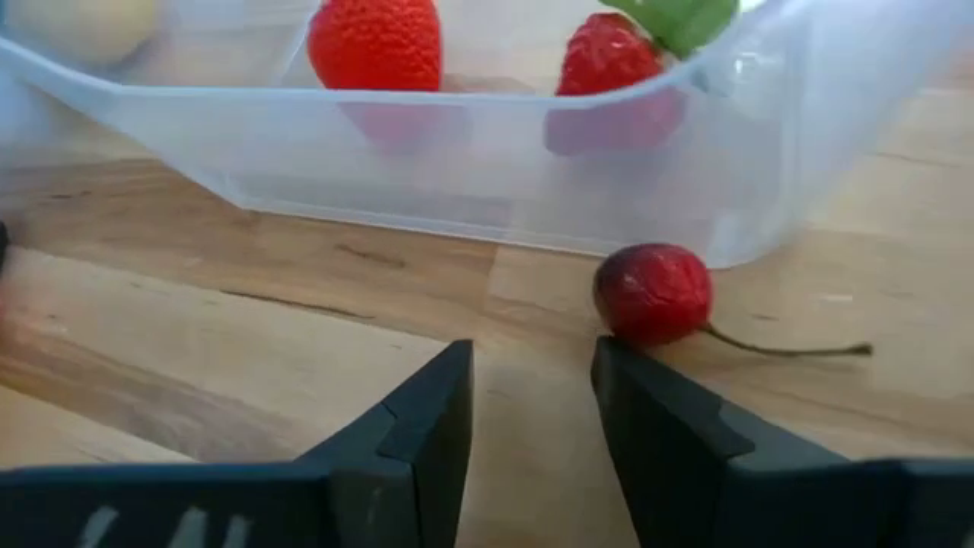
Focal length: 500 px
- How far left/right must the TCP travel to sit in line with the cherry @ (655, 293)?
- 0.9 inches to the right
